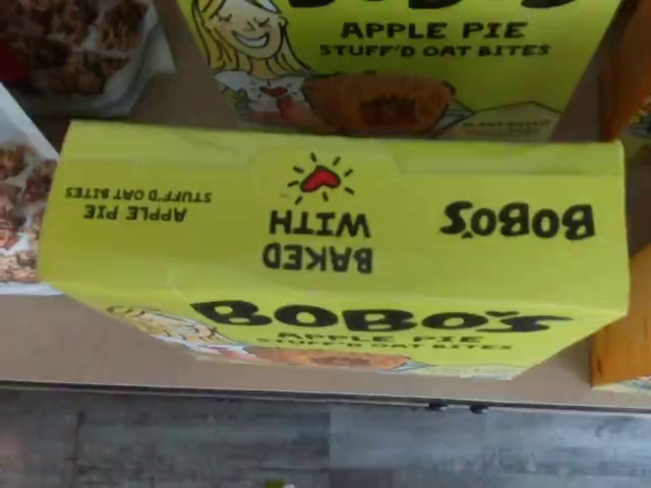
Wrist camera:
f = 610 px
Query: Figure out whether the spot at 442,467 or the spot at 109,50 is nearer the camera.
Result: spot at 109,50
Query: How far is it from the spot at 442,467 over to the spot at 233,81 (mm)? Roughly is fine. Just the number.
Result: 826
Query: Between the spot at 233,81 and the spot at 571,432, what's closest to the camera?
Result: spot at 233,81
